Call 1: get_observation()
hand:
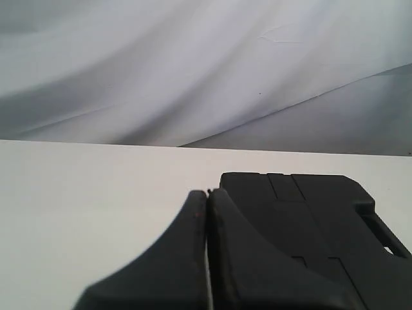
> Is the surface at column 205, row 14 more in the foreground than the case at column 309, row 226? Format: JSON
{"value": false}
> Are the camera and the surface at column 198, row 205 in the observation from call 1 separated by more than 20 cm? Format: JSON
{"value": false}
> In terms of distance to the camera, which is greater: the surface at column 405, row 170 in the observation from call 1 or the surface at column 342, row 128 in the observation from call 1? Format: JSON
{"value": "surface at column 342, row 128 in the observation from call 1"}
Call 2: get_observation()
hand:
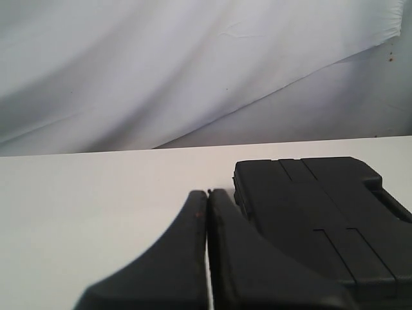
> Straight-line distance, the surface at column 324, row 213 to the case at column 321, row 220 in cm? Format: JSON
{"value_cm": 1.5}
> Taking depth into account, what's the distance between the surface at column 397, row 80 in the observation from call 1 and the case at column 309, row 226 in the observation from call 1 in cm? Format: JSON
{"value_cm": 79.4}
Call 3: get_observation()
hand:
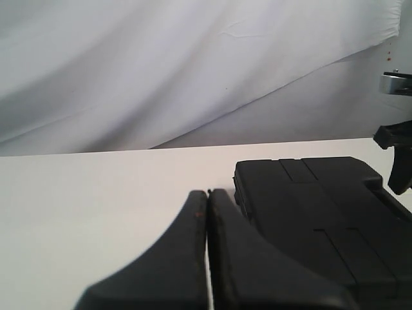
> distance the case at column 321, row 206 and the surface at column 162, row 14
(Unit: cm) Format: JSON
{"value_cm": 67.4}
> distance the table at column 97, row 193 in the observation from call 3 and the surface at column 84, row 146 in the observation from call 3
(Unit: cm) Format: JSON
{"value_cm": 46.1}
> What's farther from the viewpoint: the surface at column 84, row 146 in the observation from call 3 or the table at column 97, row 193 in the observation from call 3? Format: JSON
{"value": "surface at column 84, row 146 in the observation from call 3"}
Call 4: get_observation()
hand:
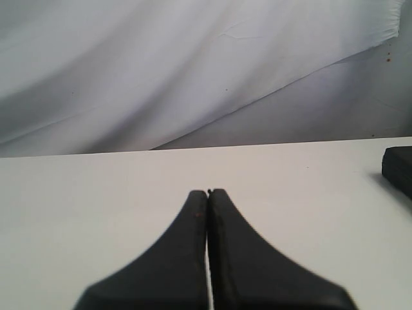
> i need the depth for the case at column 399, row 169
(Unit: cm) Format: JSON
{"value_cm": 53.9}
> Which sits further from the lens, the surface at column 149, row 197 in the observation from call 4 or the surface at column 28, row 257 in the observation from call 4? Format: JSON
{"value": "surface at column 149, row 197 in the observation from call 4"}
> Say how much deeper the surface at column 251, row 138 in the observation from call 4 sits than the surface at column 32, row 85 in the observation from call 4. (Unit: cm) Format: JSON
{"value_cm": 16.7}
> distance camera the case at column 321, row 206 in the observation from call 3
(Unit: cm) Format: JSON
{"value_cm": 39.1}
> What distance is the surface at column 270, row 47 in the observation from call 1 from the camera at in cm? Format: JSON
{"value_cm": 90.4}
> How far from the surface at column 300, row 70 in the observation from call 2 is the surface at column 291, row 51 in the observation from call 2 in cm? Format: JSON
{"value_cm": 6.8}
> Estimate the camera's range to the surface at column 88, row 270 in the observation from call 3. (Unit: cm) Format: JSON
{"value_cm": 38.9}
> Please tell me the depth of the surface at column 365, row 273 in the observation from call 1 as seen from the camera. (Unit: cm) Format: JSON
{"value_cm": 29.8}
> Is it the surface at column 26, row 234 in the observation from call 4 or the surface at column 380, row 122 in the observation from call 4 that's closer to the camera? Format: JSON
{"value": "surface at column 26, row 234 in the observation from call 4"}
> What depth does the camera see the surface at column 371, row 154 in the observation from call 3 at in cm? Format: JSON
{"value_cm": 68.2}
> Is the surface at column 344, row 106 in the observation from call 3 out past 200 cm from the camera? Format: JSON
{"value": false}
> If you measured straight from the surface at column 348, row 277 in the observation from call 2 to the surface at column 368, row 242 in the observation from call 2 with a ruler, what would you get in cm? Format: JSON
{"value_cm": 6.3}
